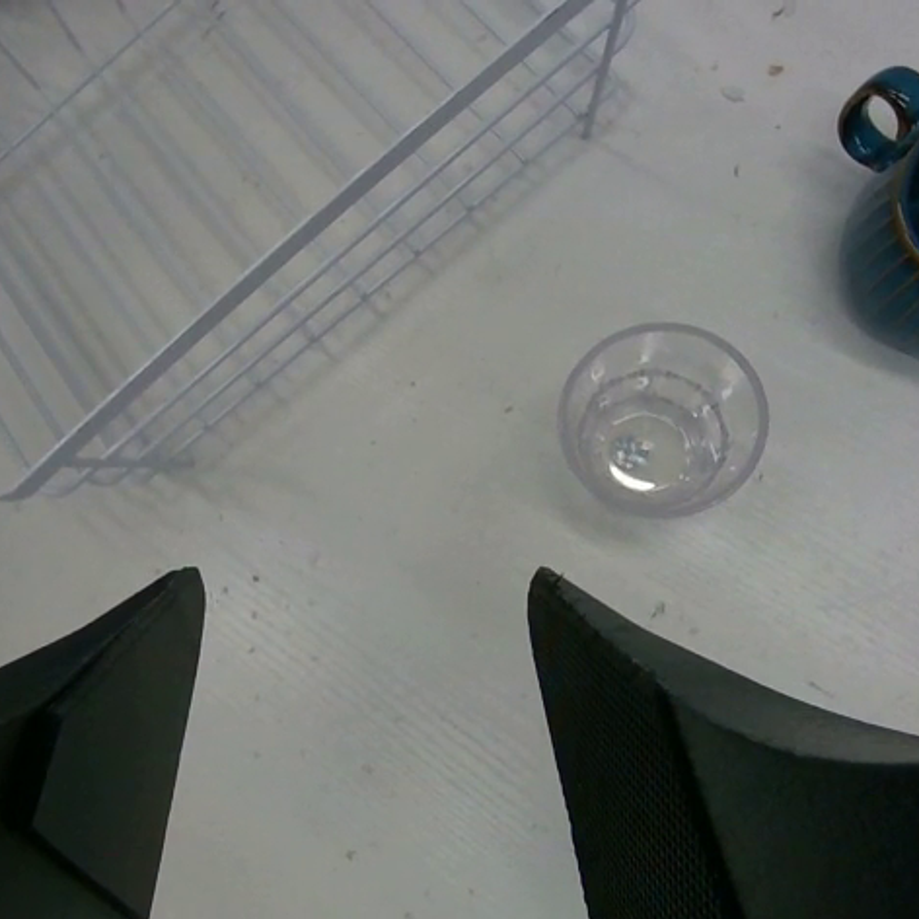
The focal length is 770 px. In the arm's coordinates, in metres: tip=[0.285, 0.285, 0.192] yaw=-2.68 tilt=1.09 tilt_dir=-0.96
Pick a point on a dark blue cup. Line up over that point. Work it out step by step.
Dark blue cup: pixel (908, 244)
Spot straight below the gripper: (482, 602)
Error right in the picture ≈ 0.147 m
Error up in the picture ≈ 0.109 m
Picture right, in the arm's axes = (cos(yaw), sin(yaw)) = (cos(-2.68), sin(-2.68)) = (-0.895, -0.445)
Picture up, in the arm's axes = (-sin(yaw), cos(yaw)) = (0.445, -0.895)
Move = error right · picture right + error up · picture up = 0.147 · (-0.895, -0.445) + 0.109 · (0.445, -0.895) = (-0.083, -0.163) m
New position = tip + move = (0.285, 0.285) + (-0.083, -0.163) = (0.202, 0.122) m
Length of the move = √((-0.083)² + (-0.163)²) = 0.183 m
Lined up already (within 0.02 m)? 0.183 ≥ 0.02, so no
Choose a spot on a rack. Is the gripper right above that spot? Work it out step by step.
Rack: pixel (108, 219)
Spot straight below the gripper: (482, 602)
Error right in the picture ≈ -0.188 m
Error up in the picture ≈ 0.197 m
Picture right, in the arm's axes = (cos(yaw), sin(yaw)) = (cos(-2.68), sin(-2.68)) = (-0.895, -0.445)
Picture up, in the arm's axes = (-sin(yaw), cos(yaw)) = (0.445, -0.895)
Move = error right · picture right + error up · picture up = -0.188 · (-0.895, -0.445) + 0.197 · (0.445, -0.895) = (0.256, -0.093) m
New position = tip + move = (0.285, 0.285) + (0.256, -0.093) = (0.541, 0.192) m
Length of the move = √(0.256² + (-0.093)²) = 0.272 m
Lined up (within 0.02 m)? 0.272 ≥ 0.02, so no
